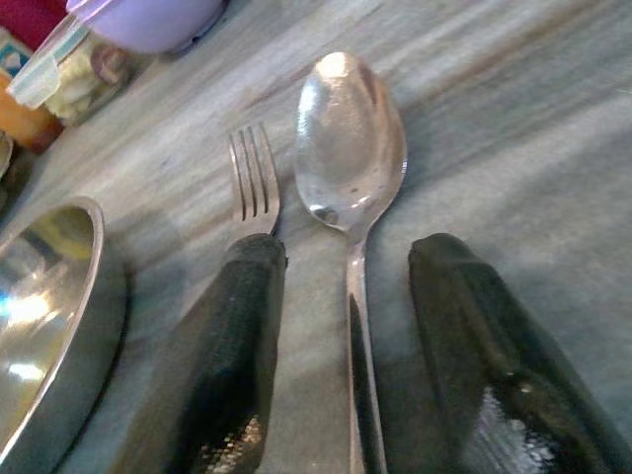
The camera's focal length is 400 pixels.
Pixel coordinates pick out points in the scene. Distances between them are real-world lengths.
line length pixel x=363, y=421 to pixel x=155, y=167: 18 cm
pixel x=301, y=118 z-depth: 14 cm
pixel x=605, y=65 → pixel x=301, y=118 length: 9 cm
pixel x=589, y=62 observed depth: 10 cm
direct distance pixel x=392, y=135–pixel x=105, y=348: 13 cm
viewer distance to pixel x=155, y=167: 22 cm
